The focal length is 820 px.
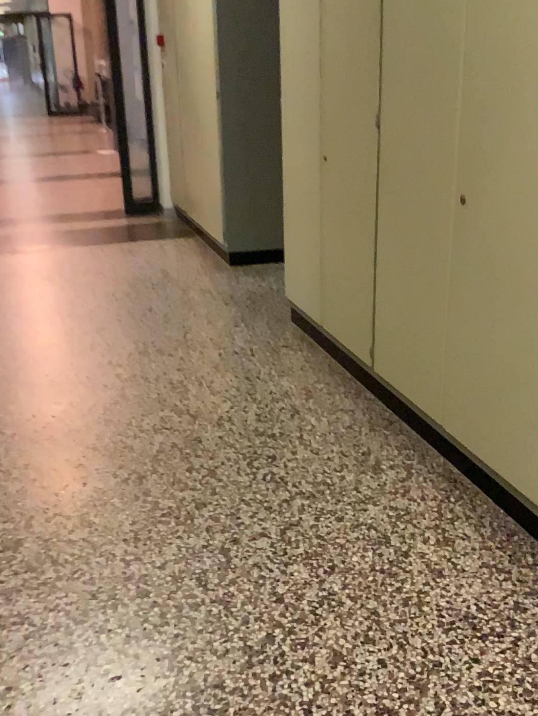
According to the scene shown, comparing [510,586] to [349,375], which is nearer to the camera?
[510,586]

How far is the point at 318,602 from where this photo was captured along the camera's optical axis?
226 cm

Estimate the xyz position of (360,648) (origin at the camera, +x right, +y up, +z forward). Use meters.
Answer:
(0.23, -0.74, 2.08)

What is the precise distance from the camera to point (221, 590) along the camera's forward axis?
232 cm

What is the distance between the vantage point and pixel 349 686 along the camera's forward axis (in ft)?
6.41

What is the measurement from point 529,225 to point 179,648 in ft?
4.79

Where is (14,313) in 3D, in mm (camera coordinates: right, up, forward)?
(-1506, 261, 4793)

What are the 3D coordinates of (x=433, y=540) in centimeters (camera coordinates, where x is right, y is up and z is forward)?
(50, -56, 251)

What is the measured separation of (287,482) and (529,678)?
44.0 inches

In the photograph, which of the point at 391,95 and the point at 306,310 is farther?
the point at 306,310

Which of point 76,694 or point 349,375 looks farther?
point 349,375

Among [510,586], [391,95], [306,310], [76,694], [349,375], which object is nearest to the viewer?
[76,694]

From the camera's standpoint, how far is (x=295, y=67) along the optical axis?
3.87m

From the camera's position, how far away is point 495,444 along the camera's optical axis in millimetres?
2604

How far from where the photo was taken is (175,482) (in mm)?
2906

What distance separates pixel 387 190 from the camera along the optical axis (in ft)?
10.2

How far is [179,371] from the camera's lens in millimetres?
3901

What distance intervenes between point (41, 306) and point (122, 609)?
9.90 ft

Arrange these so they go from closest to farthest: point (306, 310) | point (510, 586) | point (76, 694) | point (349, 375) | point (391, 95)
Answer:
point (76, 694), point (510, 586), point (391, 95), point (349, 375), point (306, 310)

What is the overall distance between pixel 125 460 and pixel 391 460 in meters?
0.99

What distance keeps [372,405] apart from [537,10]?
5.72 ft

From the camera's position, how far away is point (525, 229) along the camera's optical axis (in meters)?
2.27

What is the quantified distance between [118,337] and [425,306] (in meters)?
2.01
